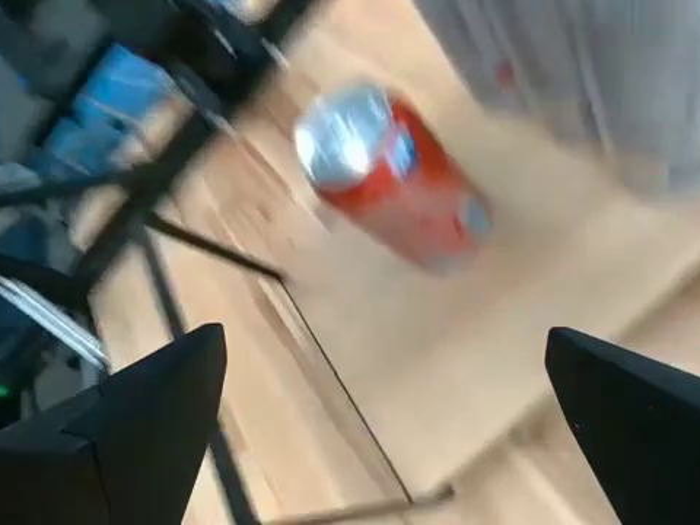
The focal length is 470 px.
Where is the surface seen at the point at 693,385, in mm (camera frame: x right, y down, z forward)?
(55, 20, 74)

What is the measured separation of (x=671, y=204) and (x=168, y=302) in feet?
0.889

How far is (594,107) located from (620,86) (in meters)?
0.041

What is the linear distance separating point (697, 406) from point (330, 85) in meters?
0.501

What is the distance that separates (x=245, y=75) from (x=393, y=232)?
0.414m

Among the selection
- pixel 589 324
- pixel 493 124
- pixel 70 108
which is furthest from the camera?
pixel 70 108

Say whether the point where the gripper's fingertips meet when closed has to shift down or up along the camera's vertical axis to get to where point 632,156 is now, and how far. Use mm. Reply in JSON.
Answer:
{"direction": "up", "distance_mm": 69}

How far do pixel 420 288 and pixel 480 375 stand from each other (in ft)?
0.232

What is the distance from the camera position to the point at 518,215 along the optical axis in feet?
0.974

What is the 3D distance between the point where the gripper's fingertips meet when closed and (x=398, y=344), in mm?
210

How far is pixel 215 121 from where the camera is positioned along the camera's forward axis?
59.2 cm

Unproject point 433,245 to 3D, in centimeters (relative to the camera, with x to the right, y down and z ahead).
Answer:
(5.1, -1.0, 28.5)

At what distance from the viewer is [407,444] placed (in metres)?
0.289

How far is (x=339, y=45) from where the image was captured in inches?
20.83

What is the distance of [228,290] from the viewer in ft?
1.637

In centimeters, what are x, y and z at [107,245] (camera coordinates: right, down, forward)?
(-33.4, -2.3, 65.0)

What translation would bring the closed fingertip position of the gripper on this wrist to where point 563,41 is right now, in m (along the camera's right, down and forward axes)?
(0.082, -0.115, 0.096)

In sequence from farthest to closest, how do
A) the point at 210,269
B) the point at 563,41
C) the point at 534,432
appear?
1. the point at 210,269
2. the point at 534,432
3. the point at 563,41

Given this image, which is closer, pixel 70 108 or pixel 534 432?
pixel 534 432

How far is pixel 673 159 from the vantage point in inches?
8.38

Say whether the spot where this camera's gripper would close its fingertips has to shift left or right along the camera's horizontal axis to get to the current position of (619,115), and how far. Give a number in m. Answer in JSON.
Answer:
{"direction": "right", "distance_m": 0.102}

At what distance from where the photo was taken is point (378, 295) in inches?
13.25

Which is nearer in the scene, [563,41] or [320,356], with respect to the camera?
[563,41]

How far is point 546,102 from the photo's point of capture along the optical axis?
255 millimetres

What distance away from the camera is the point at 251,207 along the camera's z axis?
523 millimetres

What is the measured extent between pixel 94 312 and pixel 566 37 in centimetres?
64.6

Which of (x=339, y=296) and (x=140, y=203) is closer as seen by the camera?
(x=339, y=296)
